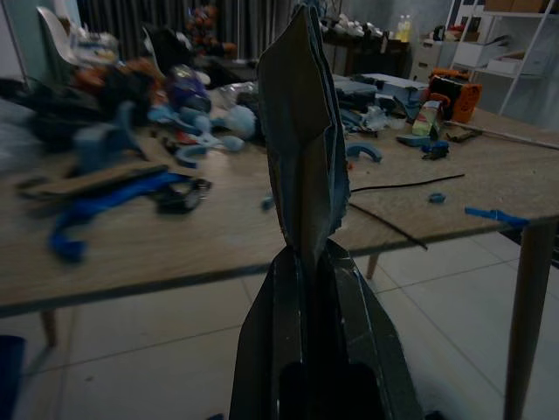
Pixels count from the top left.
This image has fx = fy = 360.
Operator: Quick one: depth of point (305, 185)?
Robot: Approx. 10.2 cm.
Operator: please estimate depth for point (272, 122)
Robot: Approx. 11.4 cm.
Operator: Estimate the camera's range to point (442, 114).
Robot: Approx. 71.3 cm.
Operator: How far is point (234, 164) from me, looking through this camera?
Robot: Approx. 49.3 cm.
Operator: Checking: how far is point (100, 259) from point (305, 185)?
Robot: Approx. 26.6 cm.
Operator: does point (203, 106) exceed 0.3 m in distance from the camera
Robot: Yes.
